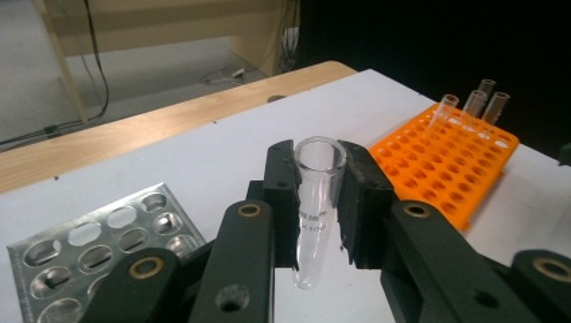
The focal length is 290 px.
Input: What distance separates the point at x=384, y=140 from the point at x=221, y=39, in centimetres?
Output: 232
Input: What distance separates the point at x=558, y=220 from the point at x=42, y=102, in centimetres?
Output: 206
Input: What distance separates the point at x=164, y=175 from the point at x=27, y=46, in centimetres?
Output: 248
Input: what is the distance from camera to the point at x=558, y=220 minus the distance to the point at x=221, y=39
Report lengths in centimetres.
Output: -201
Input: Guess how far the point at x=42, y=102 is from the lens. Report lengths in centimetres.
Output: 155
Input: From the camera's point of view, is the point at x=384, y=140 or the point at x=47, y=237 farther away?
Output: point at x=384, y=140
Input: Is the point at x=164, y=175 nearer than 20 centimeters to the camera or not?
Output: No.
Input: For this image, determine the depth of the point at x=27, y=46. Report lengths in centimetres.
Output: 201
